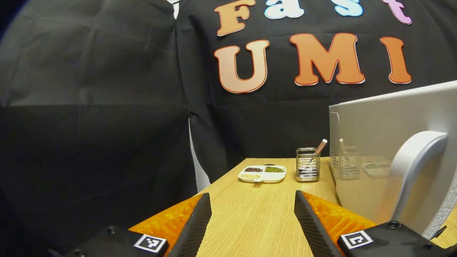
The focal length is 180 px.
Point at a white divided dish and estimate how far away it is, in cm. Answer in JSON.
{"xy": [265, 177], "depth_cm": 56.6}
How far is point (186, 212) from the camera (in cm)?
10.5
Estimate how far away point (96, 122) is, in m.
0.485
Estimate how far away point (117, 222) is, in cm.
47.9
